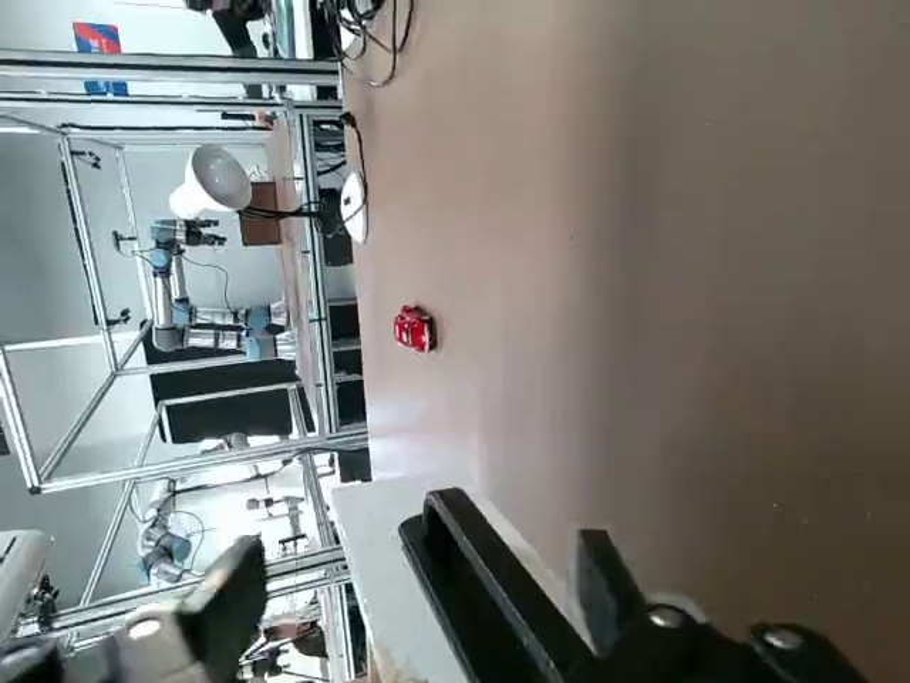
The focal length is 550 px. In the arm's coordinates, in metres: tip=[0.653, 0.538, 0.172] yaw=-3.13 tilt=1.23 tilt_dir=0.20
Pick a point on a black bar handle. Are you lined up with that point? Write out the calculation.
Black bar handle: at (492, 584)
Where the gripper would land if lowered vertically: (857, 437)
Error right in the picture ≈ -0.006 m
Error up in the picture ≈ -0.028 m
Picture right, in the arm's axes = (cos(yaw), sin(yaw)) = (cos(-3.13), sin(-3.13)) = (-1.000, -0.012)
Picture up, in the arm's axes = (-sin(yaw), cos(yaw)) = (0.012, -1.000)
Move = error right × picture right + error up × picture up = -0.006 × (-1.000, -0.012) + (-0.028) × (0.012, -1.000) = (0.006, 0.028) m
Target = tip + move = (0.653, 0.538) + (0.006, 0.028) = (0.659, 0.566) m
Distance to move = √(0.006² + 0.028²) = 0.029 m
Lined up (within 0.02 m)? 0.029 ≥ 0.02, so no
